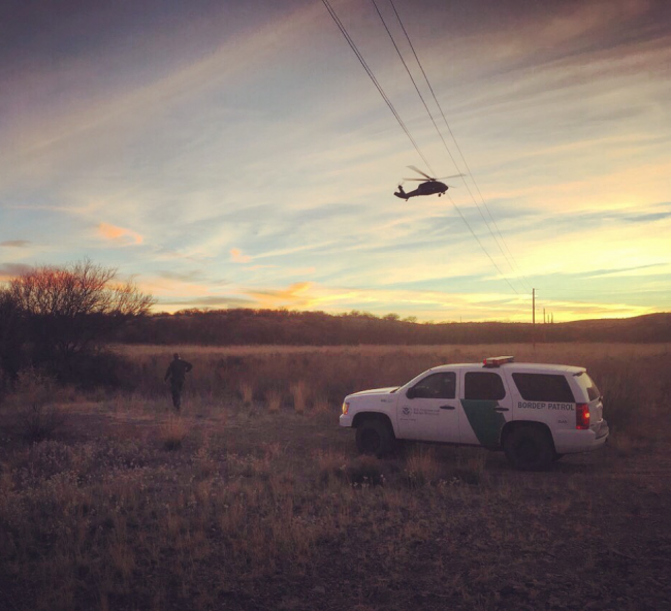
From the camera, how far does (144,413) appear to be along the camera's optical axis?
1789 cm

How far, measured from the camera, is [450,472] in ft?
31.4

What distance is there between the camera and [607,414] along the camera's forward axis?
14.7 meters

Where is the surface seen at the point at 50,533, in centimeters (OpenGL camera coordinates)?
(-340, -271, -669)

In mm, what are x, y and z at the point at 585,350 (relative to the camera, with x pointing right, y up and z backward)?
(17315, -3106, -38812)

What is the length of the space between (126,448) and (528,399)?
805 centimetres

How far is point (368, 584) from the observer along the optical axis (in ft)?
17.5

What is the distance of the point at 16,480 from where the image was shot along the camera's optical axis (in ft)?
30.2

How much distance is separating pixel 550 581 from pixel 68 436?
11.6 meters

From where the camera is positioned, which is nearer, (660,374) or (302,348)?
(660,374)

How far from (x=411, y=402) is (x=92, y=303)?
22.3 metres

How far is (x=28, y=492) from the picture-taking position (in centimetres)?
800

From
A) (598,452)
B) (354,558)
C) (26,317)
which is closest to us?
(354,558)

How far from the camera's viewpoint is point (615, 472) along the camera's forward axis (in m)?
9.91

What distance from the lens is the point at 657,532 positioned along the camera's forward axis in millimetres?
6660

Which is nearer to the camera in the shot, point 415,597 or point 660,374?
point 415,597

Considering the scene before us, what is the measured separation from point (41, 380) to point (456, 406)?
1908 cm

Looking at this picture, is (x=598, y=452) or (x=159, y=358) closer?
(x=598, y=452)

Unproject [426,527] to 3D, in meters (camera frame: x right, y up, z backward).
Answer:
(1.11, -2.70, -6.82)

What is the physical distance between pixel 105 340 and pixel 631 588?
27.8m

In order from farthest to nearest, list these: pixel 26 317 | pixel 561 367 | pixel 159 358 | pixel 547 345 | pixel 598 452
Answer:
pixel 547 345 → pixel 159 358 → pixel 26 317 → pixel 598 452 → pixel 561 367

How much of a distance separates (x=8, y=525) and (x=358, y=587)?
4490mm

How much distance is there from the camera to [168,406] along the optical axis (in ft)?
63.6
